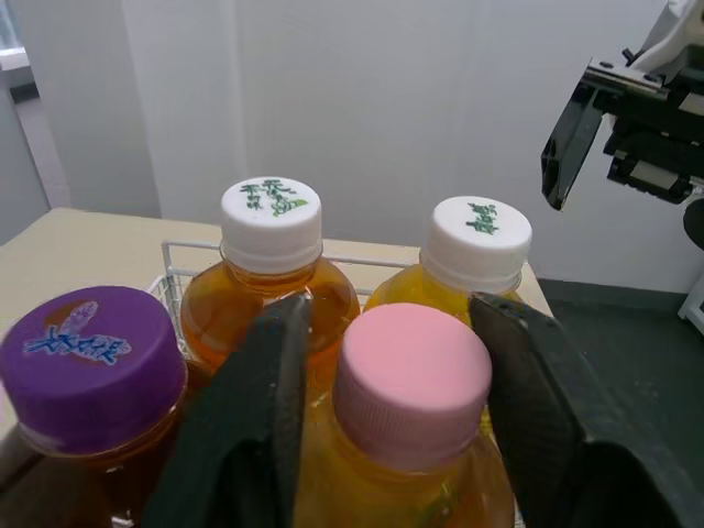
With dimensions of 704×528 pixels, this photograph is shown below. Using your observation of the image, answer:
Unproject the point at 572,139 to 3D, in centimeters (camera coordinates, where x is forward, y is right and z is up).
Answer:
(17.5, 8.9, 5.1)

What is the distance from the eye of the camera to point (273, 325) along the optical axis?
0.245ft

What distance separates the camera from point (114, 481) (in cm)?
9.4

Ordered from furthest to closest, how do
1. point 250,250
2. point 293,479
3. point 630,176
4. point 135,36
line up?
1. point 135,36
2. point 630,176
3. point 250,250
4. point 293,479

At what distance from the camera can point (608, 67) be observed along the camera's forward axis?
0.184m

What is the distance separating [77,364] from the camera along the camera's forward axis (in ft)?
0.279

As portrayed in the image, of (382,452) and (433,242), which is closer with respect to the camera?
(382,452)

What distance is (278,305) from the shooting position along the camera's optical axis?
0.083m

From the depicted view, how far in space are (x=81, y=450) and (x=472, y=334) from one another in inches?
3.25

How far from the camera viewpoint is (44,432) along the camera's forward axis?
0.084 metres

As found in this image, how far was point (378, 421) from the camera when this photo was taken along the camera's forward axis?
7.9 cm

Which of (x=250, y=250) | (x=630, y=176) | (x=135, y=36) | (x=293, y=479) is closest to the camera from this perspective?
(x=293, y=479)

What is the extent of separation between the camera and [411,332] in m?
0.084

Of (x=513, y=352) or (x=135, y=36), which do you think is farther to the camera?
(x=135, y=36)

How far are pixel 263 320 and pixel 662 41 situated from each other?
218mm

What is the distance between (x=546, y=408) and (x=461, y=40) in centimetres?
91.5

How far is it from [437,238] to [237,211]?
6.0cm

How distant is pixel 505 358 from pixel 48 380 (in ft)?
0.282

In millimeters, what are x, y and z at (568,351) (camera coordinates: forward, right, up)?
(68, 34, -14)

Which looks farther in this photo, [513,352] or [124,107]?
[124,107]

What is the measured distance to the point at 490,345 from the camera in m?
0.085

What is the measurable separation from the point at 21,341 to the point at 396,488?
8.2 centimetres

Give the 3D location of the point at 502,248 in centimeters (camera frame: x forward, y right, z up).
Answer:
(12.5, 4.3, 0.5)
